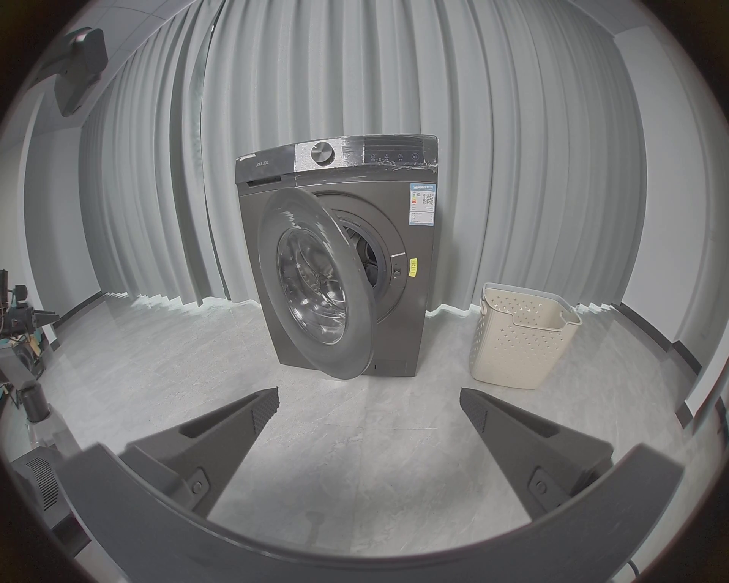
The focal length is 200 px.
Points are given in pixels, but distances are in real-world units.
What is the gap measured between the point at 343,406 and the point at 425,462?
342mm

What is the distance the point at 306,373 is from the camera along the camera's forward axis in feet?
2.645

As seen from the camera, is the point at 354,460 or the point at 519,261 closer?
the point at 354,460

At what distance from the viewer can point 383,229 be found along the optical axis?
53.0 centimetres

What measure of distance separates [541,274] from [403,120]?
129.1 cm

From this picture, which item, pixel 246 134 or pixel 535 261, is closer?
pixel 246 134

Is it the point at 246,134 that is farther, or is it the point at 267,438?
the point at 246,134

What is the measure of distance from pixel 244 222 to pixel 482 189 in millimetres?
1143

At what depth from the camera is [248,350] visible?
0.928m

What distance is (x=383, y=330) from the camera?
26.23 inches

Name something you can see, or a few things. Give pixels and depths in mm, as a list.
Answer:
- cream perforated laundry basket [521,334]: 566 mm

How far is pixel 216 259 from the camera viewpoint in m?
1.218

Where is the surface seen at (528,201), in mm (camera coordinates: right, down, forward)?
(968, -529, 890)

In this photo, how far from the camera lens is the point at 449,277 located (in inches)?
47.09

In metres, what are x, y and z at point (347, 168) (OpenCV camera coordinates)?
(-0.043, -0.315, 0.456)

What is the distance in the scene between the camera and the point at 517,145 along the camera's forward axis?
74.2 centimetres

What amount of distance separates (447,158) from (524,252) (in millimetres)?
758

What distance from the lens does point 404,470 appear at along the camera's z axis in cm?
44.3
